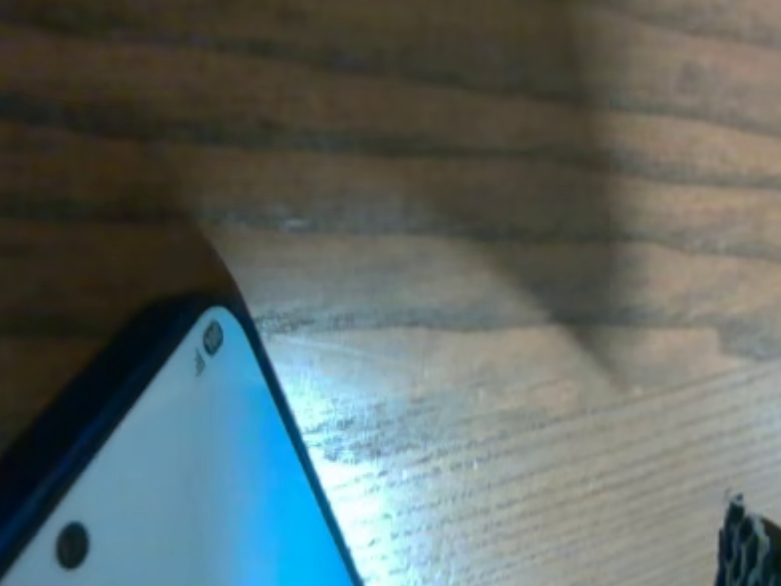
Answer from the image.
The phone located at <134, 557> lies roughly 0.049 meters from the fingertips.
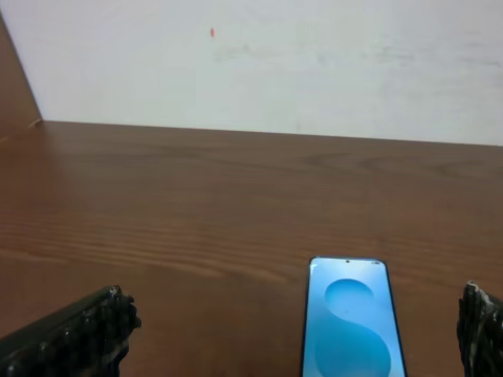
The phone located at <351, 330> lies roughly 0.192 meters from the fingertips.
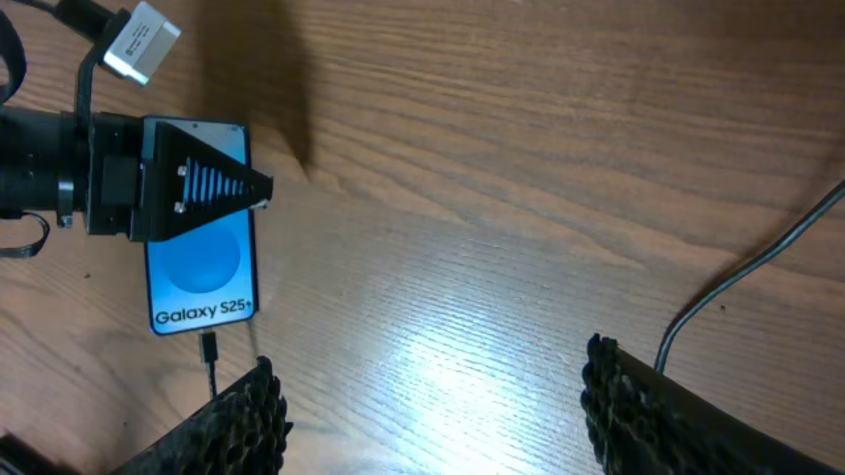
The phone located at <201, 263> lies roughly 0.269 meters from the fingertips.
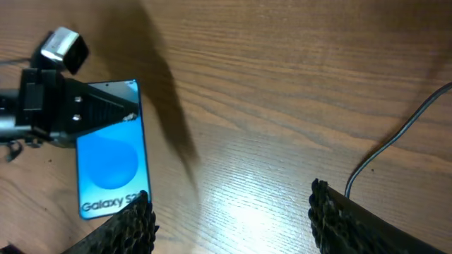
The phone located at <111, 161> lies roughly 0.205 meters from the fingertips.
